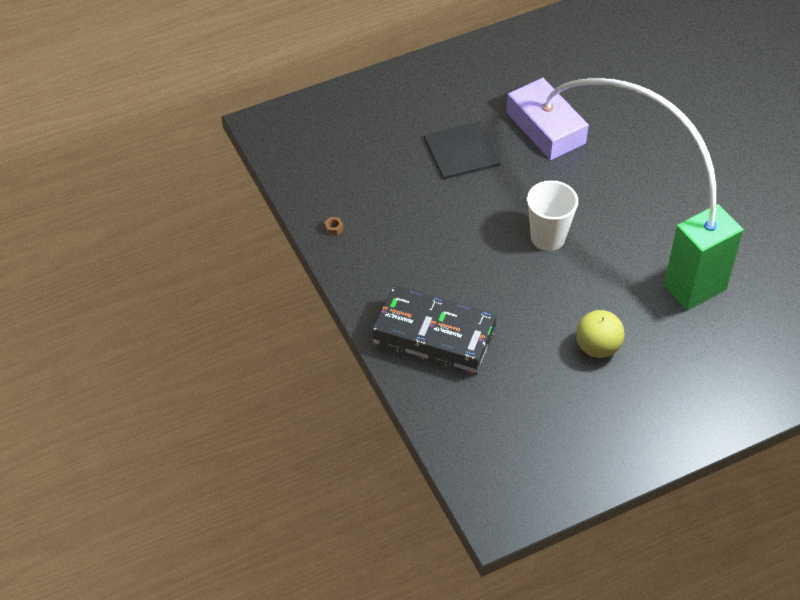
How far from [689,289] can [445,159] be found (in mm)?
459

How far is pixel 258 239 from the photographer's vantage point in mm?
3225

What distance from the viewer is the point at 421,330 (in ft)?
7.183

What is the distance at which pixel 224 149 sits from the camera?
3382 mm

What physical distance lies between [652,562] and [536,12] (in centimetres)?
101.1

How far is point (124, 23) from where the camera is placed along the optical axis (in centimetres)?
362.9

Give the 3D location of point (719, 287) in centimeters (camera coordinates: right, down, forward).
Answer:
(47.6, -1.9, 226.4)

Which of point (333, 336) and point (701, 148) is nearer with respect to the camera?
point (701, 148)

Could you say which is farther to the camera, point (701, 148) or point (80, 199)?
point (80, 199)

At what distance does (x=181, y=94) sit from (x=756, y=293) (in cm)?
165.6

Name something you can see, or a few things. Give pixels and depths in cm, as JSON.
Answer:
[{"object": "tile", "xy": [462, 150], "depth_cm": 244.6}, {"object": "nut", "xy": [333, 222], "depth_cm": 235.5}]

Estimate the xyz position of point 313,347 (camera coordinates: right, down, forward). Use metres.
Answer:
(-0.174, 0.096, 3.055)

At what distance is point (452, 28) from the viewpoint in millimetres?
3620

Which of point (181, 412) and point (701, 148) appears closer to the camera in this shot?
point (701, 148)

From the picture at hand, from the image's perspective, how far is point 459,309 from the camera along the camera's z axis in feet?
7.258

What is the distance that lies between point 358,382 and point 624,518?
0.584 meters

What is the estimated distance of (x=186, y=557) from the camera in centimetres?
277.0

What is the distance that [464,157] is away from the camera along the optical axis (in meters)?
2.437
